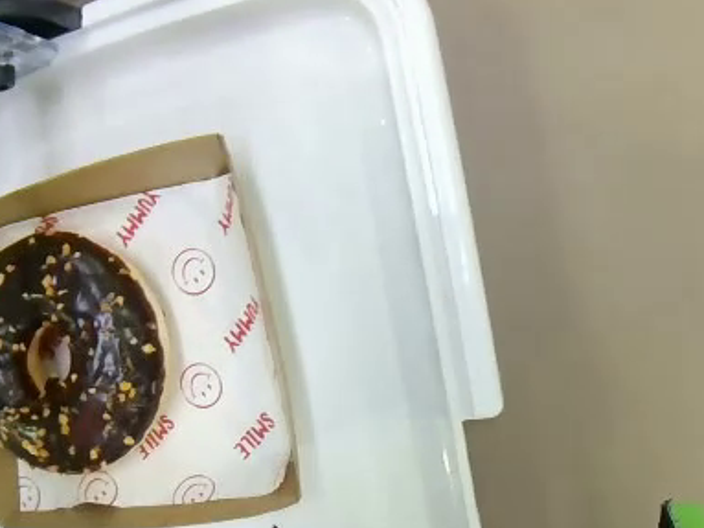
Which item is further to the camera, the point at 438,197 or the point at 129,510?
the point at 129,510

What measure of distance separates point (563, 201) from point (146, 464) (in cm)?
19.3

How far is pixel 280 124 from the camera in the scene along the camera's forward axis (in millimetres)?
243

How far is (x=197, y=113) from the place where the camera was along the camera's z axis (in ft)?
0.81

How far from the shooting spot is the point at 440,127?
0.713ft

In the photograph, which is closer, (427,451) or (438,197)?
(438,197)

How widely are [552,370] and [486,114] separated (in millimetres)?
100

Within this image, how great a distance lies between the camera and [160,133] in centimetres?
24.9

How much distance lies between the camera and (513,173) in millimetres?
242

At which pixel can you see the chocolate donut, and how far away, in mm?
(61,359), 244 mm

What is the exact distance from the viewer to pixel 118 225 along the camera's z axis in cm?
25.3

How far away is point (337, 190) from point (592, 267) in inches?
3.92

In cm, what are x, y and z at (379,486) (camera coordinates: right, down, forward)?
(1.0, 8.6, 24.8)

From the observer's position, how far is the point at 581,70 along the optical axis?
23.7cm

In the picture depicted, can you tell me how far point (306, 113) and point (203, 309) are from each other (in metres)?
0.08

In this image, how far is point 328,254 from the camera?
24.5 cm

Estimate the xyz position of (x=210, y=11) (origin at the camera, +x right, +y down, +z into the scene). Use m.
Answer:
(-0.053, -0.093, 0.231)
